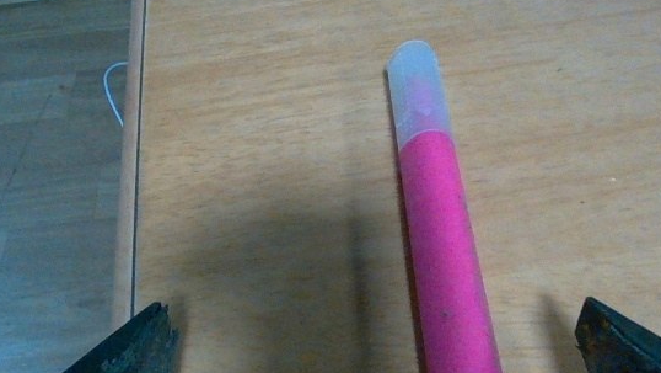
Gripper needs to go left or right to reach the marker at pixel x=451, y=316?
Right
